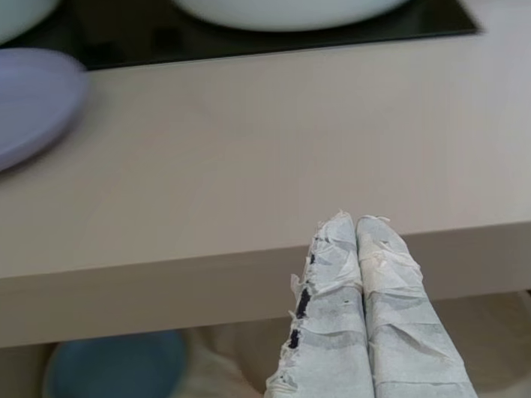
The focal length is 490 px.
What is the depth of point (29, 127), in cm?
42.1
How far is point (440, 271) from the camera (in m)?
0.374
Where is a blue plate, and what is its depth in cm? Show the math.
Pixel: (115, 376)
Edge pixels: (48, 389), (183, 375)
Size in pixels = √((183 − 48)² + (389 − 375)²) = 136 px
Actual size ≈ 19.6 cm
Depth = focal length × actual size / size in pixels = 490 × 19.6 / 136 = 70.6 cm
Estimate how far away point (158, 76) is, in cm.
48.1
